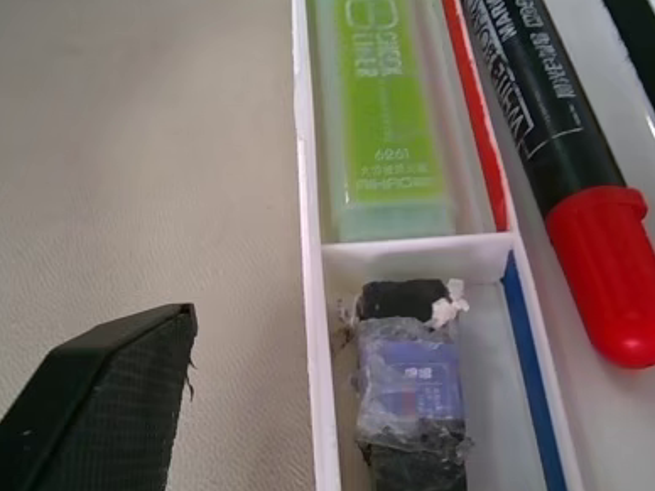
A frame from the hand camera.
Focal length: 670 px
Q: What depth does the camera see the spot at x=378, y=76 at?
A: ~15.9cm.
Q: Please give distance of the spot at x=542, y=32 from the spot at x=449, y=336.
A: ~8.5cm.
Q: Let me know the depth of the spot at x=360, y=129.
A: ~15.1cm.
